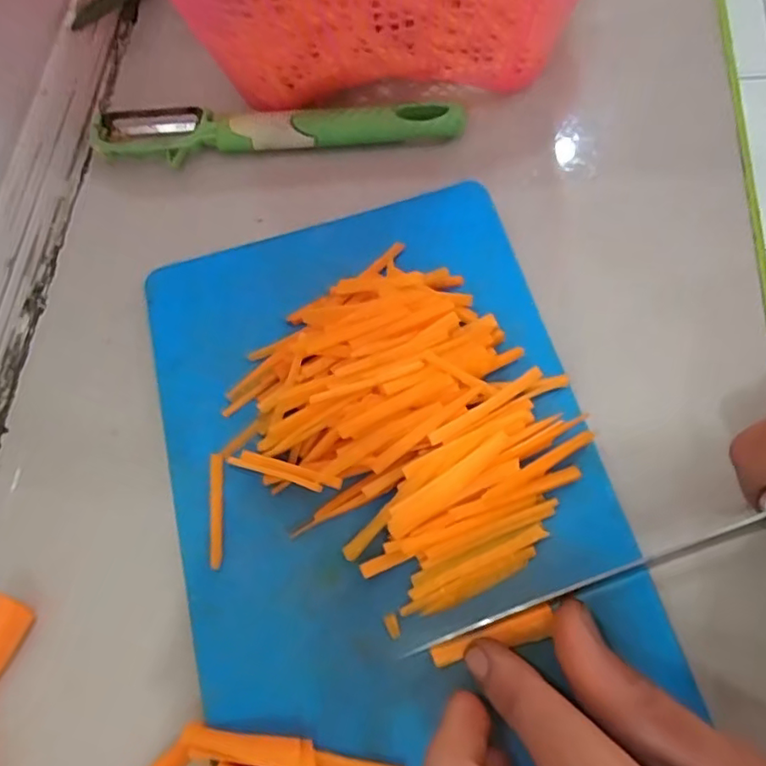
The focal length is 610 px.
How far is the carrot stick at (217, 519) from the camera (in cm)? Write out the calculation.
Endpoints: (217, 453), (215, 570)
Physical span ≈ 4.1 cm
Apparent span = √((217 − 215)² + (570 − 453)²) = 117 px
Depth = focal length × physical span ÷ apparent span = 610 × 4.1 ÷ 117 = 21.4 cm
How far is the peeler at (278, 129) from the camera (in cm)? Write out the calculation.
Endpoints: (90, 139), (463, 132)
Physical span ≈ 17.0 cm
Apparent span = √((463 − 90)² + (139 − 132)²) = 373 px
Depth = focal length × physical span ÷ apparent span = 610 × 17.0 ÷ 373 = 27.8 cm
